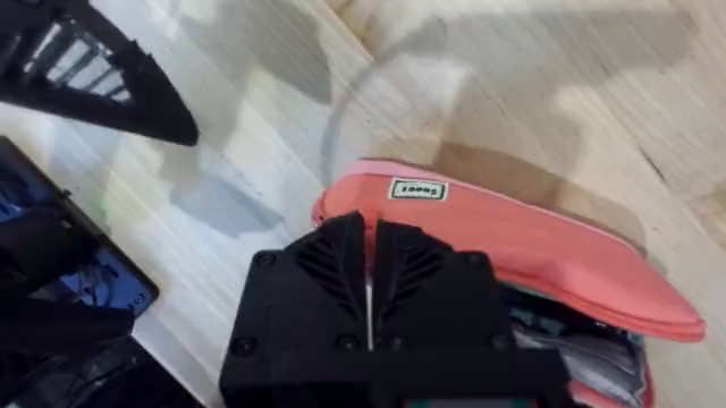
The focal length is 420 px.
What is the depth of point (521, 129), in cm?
27.6
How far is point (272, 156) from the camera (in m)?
0.320
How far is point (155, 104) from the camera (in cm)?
14.4
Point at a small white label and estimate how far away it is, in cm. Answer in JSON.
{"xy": [410, 188], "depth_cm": 26.5}
